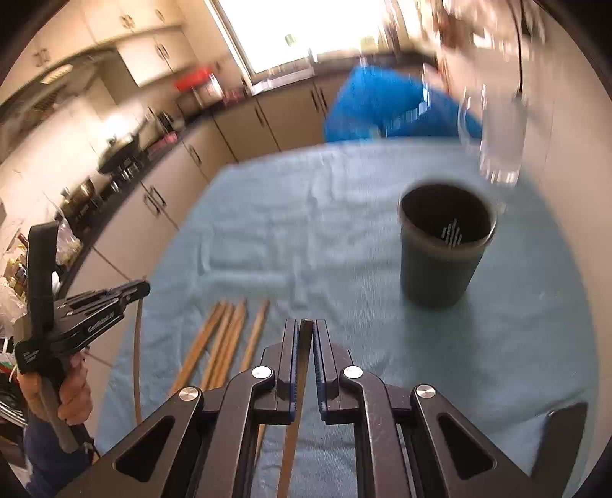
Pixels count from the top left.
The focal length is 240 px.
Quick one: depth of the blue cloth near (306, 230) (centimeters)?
~33.0 cm
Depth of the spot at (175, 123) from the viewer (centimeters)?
~134.4 cm
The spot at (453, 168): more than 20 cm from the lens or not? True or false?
True
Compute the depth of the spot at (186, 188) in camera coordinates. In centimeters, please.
~117.3 cm
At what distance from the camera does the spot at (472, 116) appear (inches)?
~16.4 in
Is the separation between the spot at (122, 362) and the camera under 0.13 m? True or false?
False
